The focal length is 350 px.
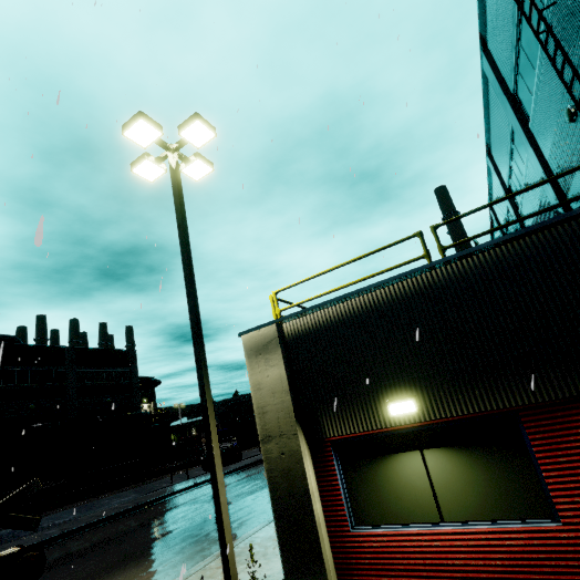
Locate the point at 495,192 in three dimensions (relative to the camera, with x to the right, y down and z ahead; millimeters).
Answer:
(13820, -6555, 24821)

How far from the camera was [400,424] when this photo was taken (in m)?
6.02

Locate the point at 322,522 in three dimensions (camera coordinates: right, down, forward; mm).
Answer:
(577, 4220, 6236)

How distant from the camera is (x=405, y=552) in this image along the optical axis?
5.59 meters

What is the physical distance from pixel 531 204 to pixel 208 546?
19.0 meters

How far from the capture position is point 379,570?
572 cm

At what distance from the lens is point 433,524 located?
18.3 ft

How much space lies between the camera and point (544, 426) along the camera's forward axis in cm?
510

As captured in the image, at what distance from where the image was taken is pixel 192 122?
835cm

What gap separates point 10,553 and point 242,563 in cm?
591

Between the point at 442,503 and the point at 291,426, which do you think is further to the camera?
the point at 291,426

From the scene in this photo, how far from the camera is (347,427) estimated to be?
6.45 m

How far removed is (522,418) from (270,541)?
7.22 meters

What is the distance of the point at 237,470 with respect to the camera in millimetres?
26397

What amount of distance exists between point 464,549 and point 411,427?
182cm

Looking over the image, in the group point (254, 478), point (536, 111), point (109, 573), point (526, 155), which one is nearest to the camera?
point (109, 573)

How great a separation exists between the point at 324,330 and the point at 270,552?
578 centimetres

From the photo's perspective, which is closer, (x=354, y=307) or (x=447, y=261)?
(x=447, y=261)

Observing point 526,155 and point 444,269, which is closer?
point 444,269

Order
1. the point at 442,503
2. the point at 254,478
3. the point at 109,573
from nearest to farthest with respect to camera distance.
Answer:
the point at 442,503
the point at 109,573
the point at 254,478

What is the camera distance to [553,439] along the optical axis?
5.02 meters

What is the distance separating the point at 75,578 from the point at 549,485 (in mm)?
12644

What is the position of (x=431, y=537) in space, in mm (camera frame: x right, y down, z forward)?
(2203, 3893, 5470)
